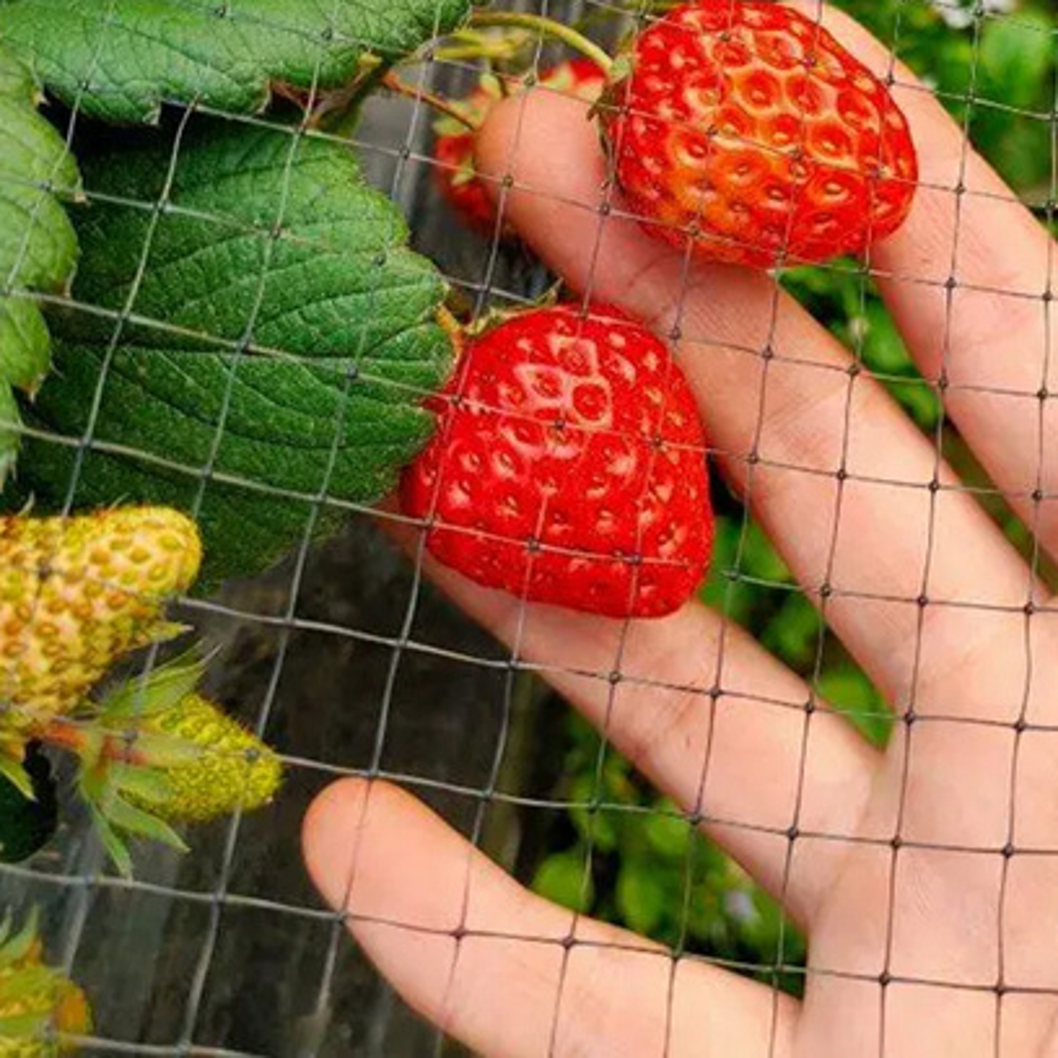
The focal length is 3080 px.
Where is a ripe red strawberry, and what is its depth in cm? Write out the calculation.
Location: (569, 465)
Opposite edges: (483, 333), (662, 615)
Span in pixels = sqrt((662 - 483)^2 + (615 - 333)^2) = 334 px
True span: about 3.8 cm
Depth = focal length * true span / span in pixels = 3080 * 3.8 / 334 = 35.0 cm
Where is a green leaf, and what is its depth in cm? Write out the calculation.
Location: (237, 338)
Opposite edges: (211, 582), (258, 130)
Span in pixels = sqrt((258 - 211)^2 + (582 - 130)^2) = 454 px
True span: about 5.1 cm
Depth = focal length * true span / span in pixels = 3080 * 5.1 / 454 = 34.6 cm
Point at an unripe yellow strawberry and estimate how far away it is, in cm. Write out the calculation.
Location: (208, 763)
Opposite edges: (138, 737), (276, 792)
Span in pixels = sqrt((276 - 138)^2 + (792 - 737)^2) = 149 px
True span: about 1.6 cm
Depth = focal length * true span / span in pixels = 3080 * 1.6 / 149 = 33.1 cm
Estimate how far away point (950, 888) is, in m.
0.382
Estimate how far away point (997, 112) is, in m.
0.480
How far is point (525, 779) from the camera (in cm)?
45.3
